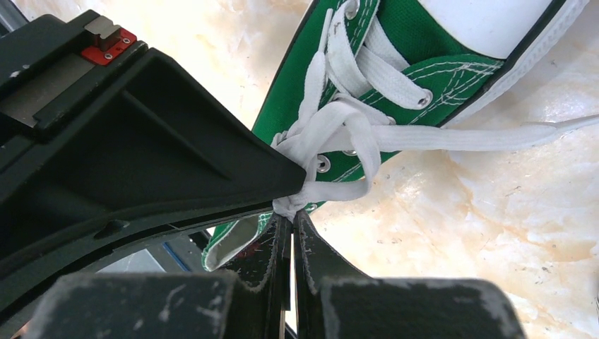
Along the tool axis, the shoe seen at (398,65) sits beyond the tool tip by 0.03m.
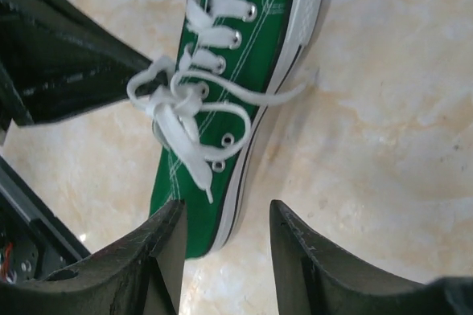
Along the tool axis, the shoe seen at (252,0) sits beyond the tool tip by 0.11m.
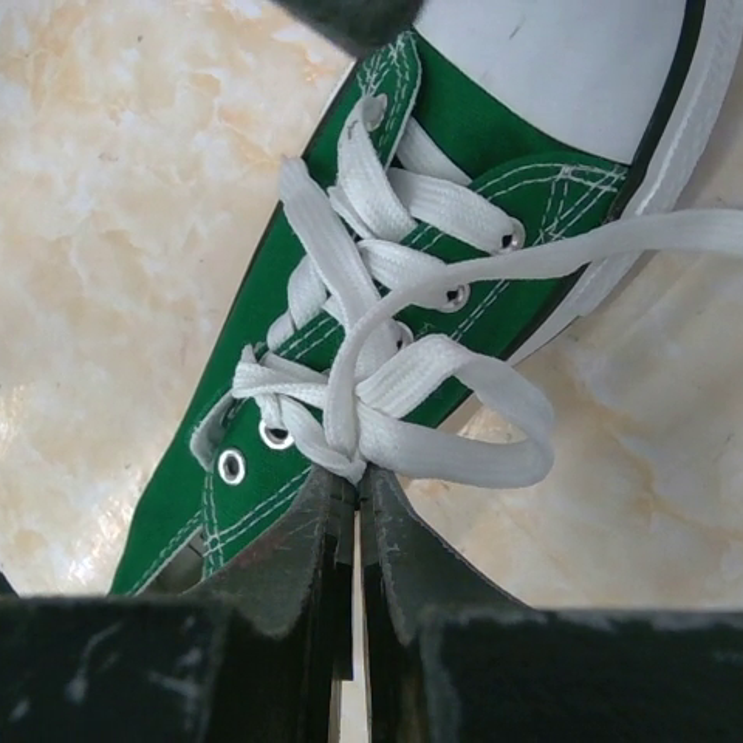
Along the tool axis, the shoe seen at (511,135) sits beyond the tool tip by 0.06m.
